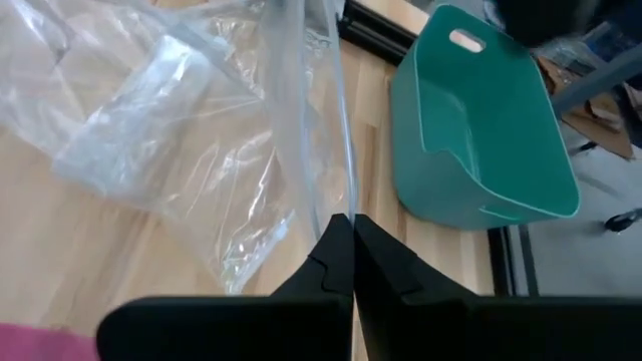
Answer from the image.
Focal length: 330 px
Question: Work out how far the spot at pixel (45, 165) is from the spot at pixel (549, 165). I need it in centimetres. Leave out the unit.
Answer: 53.2

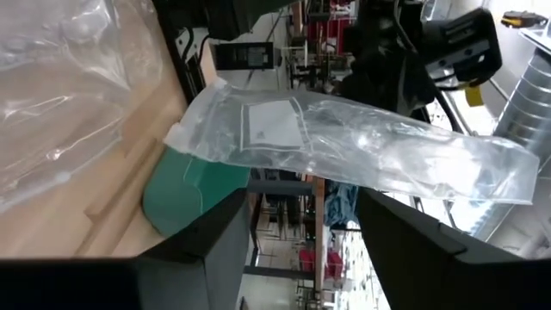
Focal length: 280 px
Question: Work out how far the spot at pixel (541, 234) is from the spot at pixel (147, 238). I need it in centimetres. Leave out the unit.
Answer: 347.3

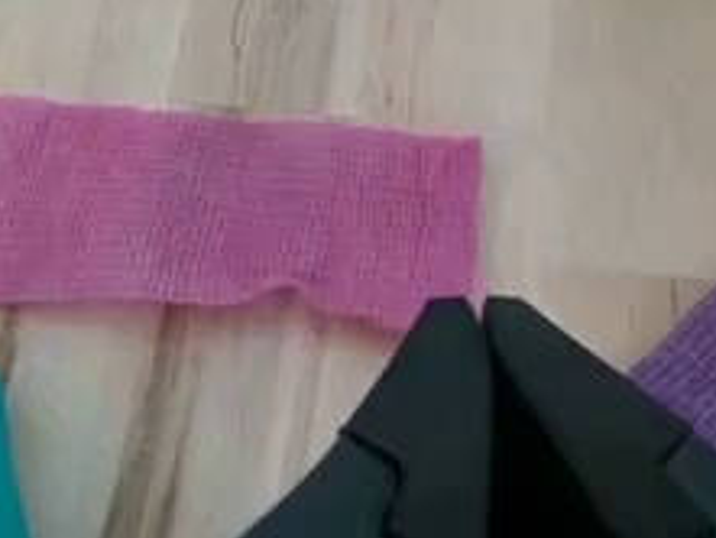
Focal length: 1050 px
Question: Work out how far the spot at pixel (711, 487) is from the spot at pixel (277, 458). I need it in centimetres. Leave out the unit.
Answer: 15.0

